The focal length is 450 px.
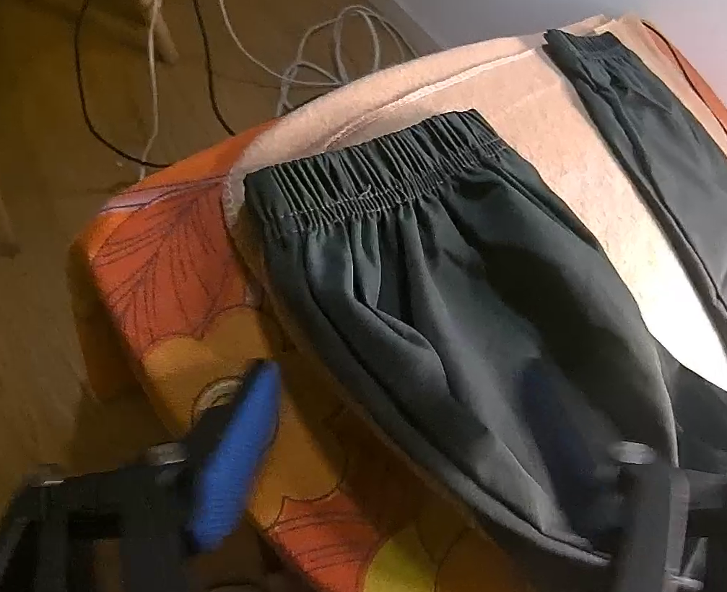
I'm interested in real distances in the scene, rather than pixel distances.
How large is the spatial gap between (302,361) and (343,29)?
0.71 m

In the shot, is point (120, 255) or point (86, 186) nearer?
point (120, 255)

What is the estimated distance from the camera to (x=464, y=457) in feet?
0.34

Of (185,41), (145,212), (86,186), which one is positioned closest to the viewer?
(145,212)

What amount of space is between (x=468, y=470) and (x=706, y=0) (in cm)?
58.5

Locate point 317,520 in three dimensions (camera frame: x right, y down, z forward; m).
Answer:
(-0.014, 0.063, 0.112)

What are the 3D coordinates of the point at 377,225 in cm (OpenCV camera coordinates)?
(0.4, -2.2, 13.6)

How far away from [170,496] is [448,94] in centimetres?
18.8

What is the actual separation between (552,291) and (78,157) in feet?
1.81

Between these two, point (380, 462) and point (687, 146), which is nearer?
point (380, 462)

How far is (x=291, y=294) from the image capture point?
0.12 metres

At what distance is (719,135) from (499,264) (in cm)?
37.0

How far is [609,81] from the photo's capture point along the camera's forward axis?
23.7 cm

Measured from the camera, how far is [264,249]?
129 millimetres

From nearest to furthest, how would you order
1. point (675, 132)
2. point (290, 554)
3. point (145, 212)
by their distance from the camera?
point (290, 554) → point (145, 212) → point (675, 132)

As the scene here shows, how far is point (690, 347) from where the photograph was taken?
183 mm

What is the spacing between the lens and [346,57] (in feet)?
2.09

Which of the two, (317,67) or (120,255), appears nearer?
(120,255)

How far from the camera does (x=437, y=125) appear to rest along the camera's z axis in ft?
0.51

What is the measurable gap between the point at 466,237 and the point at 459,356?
0.04 meters

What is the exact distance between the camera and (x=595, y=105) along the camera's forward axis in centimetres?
22.4

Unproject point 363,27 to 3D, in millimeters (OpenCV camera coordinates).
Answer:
(-8, -464, 674)

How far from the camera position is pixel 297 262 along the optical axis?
12.4cm
